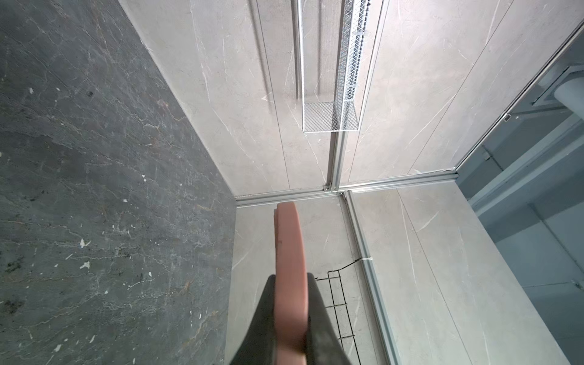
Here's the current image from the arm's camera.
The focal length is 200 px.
Input: How far is the surface at (114, 283) from me, looking through this camera? Measure in cm.
Output: 27.4
Input: What's the camera's distance to the surface at (352, 154)? Measure in cm.
Output: 74.3
Input: Let me check the distance from the surface at (352, 154) to the surface at (401, 235). Measure in cm.
Output: 34.8
Input: Determine whether the surface at (397, 92) is located at a distance greater than 30 cm from the camera.
Output: Yes
Input: How much deeper does the surface at (401, 235) sit in the image than the surface at (66, 247)? Measure in cm.
Output: 55.6
